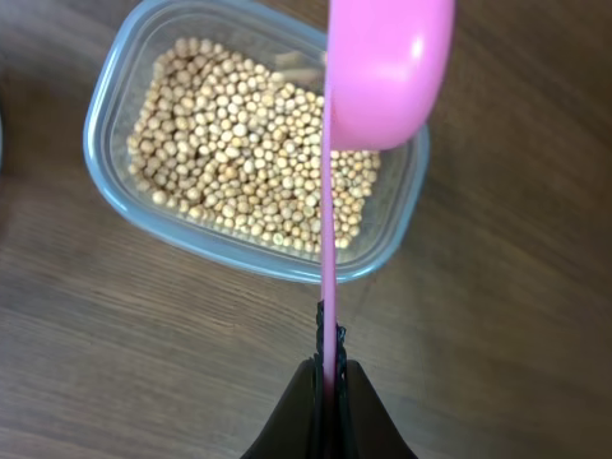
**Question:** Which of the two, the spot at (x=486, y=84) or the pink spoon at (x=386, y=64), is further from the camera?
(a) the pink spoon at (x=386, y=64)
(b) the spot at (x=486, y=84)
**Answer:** b

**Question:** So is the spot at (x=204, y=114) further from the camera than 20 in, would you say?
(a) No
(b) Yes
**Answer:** a

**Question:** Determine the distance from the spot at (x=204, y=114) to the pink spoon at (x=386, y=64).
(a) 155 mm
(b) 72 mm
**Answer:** a

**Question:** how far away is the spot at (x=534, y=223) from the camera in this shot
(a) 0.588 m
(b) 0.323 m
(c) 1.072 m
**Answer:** b

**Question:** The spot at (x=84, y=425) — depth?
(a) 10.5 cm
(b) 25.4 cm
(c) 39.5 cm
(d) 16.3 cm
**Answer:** b

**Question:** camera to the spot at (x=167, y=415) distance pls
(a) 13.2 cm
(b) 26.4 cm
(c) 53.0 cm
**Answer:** b

